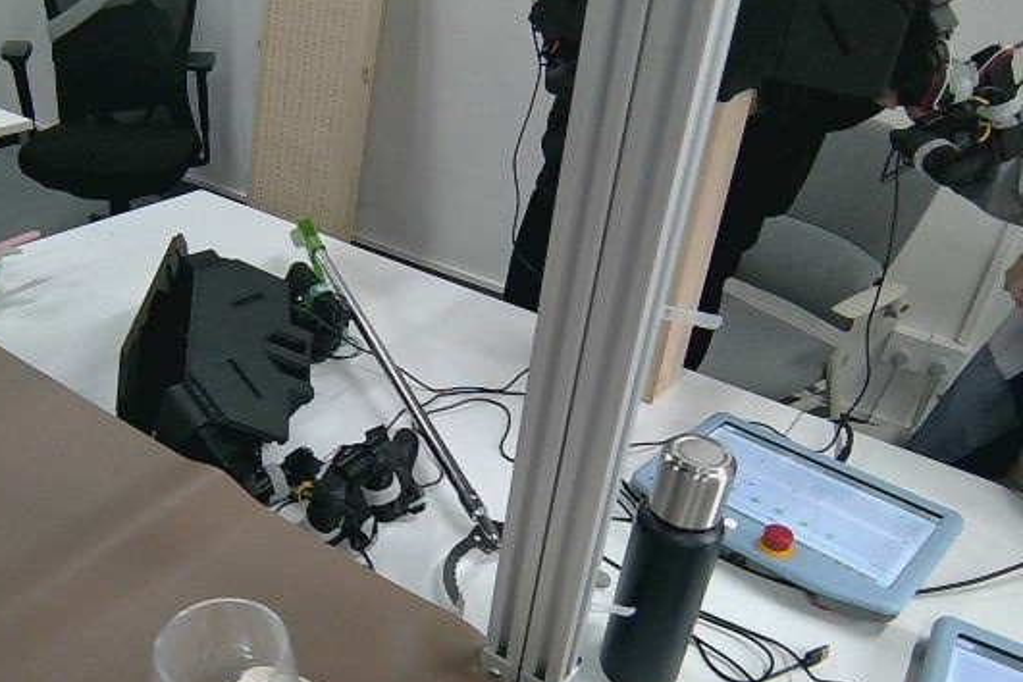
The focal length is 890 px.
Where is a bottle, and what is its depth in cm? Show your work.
Location: (679, 523)
Endpoints: (627, 553), (709, 575)
Apparent size = sqrt((709 - 627)**2 + (575 - 553)**2) = 85 px
Actual size ~ 6.5 cm
Depth = focal length * actual size / apparent size = 890 * 6.5 / 85 = 68.1 cm
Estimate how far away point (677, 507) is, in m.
0.690
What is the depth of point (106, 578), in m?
0.733
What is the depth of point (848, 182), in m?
2.039
